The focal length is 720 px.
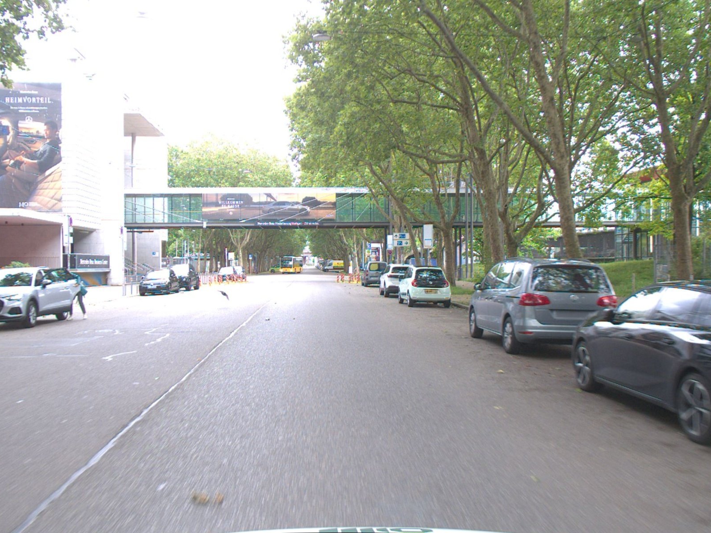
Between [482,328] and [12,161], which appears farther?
[12,161]

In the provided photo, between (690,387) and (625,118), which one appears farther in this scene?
(625,118)

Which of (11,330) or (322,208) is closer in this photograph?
(11,330)

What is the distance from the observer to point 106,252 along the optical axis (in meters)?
57.9

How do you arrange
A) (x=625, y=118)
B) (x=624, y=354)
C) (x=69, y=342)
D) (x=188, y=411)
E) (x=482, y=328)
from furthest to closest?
(x=625, y=118)
(x=482, y=328)
(x=69, y=342)
(x=624, y=354)
(x=188, y=411)

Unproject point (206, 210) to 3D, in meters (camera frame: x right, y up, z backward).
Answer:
(-13.30, 4.77, -63.86)

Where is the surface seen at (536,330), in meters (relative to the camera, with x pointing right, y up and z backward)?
(3.14, -1.06, -12.52)

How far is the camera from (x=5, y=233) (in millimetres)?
48489

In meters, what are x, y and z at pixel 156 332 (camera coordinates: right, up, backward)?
(-4.61, -1.46, -16.53)

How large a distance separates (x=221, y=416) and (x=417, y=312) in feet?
56.8

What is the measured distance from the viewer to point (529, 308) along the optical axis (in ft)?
41.5

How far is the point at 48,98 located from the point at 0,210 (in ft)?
26.6

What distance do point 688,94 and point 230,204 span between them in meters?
40.1

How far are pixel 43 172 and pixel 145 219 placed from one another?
14.4m

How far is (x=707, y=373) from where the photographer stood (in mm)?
6626

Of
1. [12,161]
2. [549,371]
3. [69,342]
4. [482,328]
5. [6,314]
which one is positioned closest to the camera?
[549,371]

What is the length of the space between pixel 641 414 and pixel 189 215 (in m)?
59.1

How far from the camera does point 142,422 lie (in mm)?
6883

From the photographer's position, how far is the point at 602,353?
347 inches

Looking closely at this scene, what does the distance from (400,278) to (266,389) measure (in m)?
26.7

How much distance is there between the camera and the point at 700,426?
22.0ft

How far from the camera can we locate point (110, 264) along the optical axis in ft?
190

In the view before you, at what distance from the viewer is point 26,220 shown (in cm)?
4238
